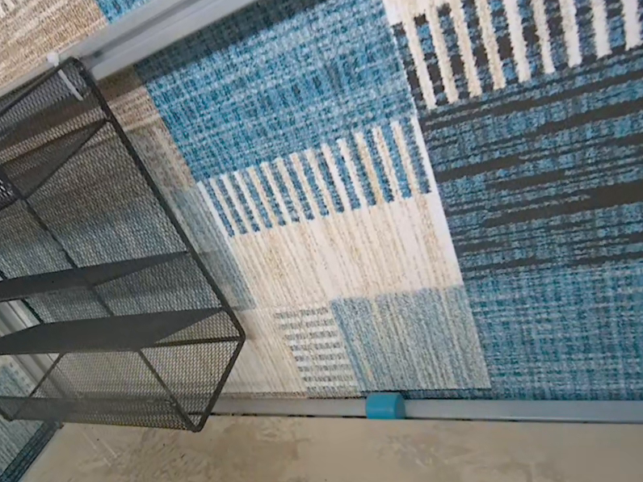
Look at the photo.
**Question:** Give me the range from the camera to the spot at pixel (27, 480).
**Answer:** ~651 mm

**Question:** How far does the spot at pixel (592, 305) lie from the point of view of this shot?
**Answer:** ~451 mm

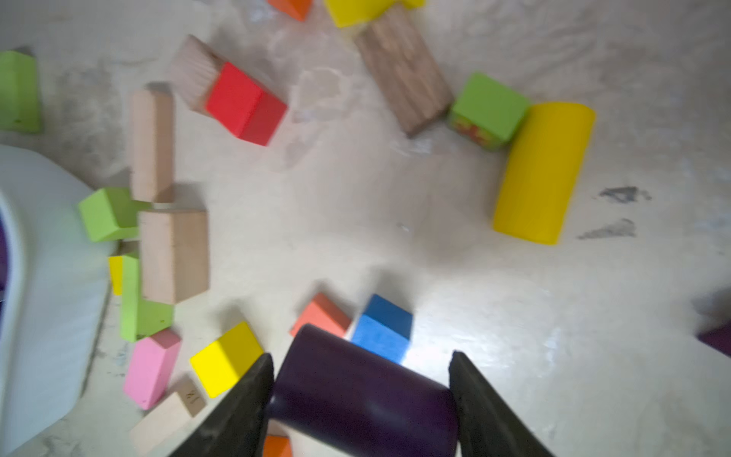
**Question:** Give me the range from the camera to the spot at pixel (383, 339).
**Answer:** ~140 mm

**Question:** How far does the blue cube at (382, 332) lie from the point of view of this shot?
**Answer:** ~140 mm

